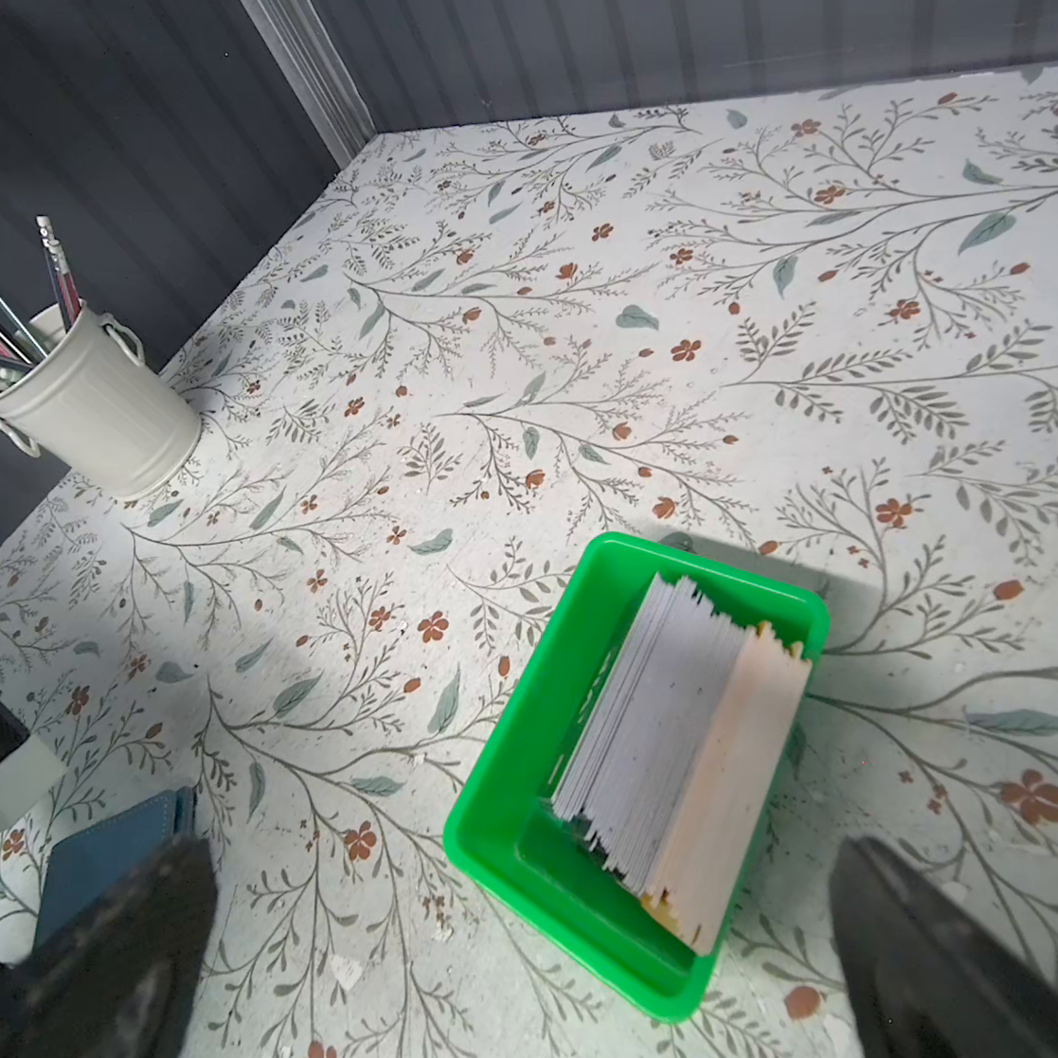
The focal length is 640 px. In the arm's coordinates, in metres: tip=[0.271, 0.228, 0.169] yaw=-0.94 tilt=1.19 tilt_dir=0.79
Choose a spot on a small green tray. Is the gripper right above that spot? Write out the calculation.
Small green tray: at (509, 843)
Going straight down, the gripper lands at: (677, 968)
Offset right in the image ≈ -0.057 m
Offset up in the image ≈ 0.039 m
Image right, in the arm's axes = (cos(yaw), sin(yaw)) = (cos(-0.94), sin(-0.94)) = (0.590, -0.808)
Image up, in the arm's axes = (-sin(yaw), cos(yaw)) = (0.808, 0.590)
Move = offset right × image right + offset up × image up = -0.057 × (0.590, -0.808) + 0.039 × (0.808, 0.590) = (-0.002, 0.069) m
New position = tip + move = (0.271, 0.228) + (-0.002, 0.069) = (0.269, 0.297) m
Distance to move = √((-0.002)² + 0.069²) = 0.069 m
Lined up (within 0.02 m)? 0.069 ≥ 0.02, so no
